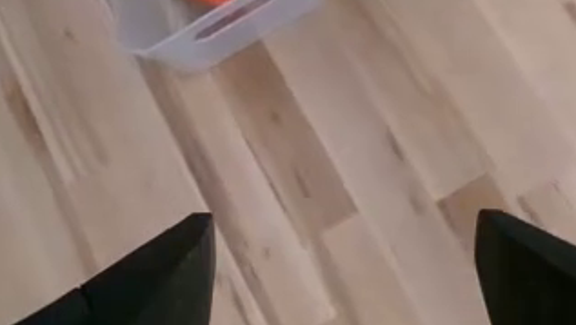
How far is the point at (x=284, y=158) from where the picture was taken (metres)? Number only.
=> 0.398
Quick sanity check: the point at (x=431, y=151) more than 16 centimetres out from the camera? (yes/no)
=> yes
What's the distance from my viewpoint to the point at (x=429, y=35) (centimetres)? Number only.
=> 38.7
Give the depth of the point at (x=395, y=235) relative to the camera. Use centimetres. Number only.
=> 37.7
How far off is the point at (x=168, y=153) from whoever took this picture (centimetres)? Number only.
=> 41.5
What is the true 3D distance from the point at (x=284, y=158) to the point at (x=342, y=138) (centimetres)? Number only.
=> 4.1
